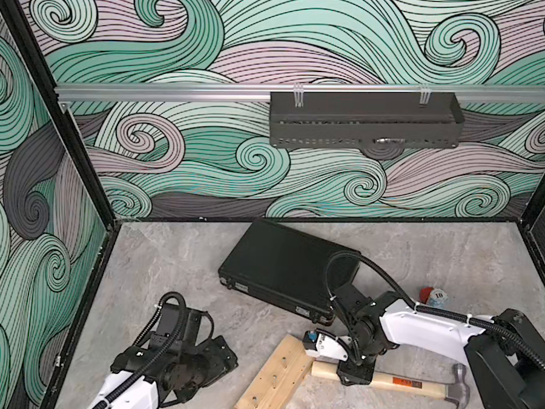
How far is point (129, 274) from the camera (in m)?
1.112
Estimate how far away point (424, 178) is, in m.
1.188
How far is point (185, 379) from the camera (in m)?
0.683
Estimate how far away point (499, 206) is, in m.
1.260
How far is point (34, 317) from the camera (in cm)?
93.7
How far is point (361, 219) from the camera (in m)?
1.283
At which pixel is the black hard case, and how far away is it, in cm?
(278, 263), 129.6 cm
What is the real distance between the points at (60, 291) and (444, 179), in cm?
101.0
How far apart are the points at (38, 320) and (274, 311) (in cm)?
51.3
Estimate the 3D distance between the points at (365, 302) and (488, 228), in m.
0.608
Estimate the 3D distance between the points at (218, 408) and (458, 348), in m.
0.531
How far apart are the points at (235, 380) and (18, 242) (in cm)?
52.3
